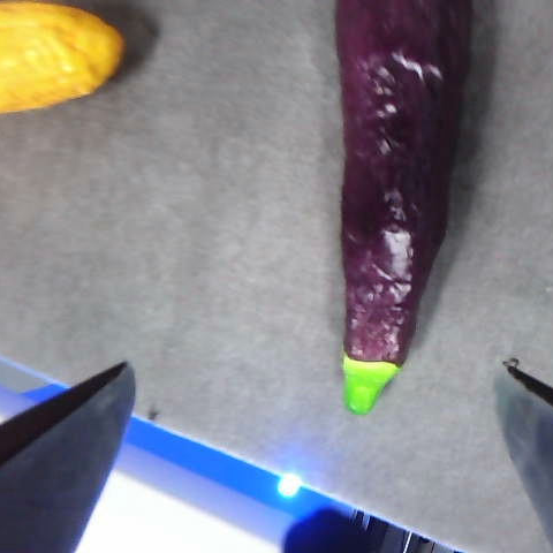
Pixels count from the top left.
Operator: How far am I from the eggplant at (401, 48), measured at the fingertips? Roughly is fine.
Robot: 0.10 m.
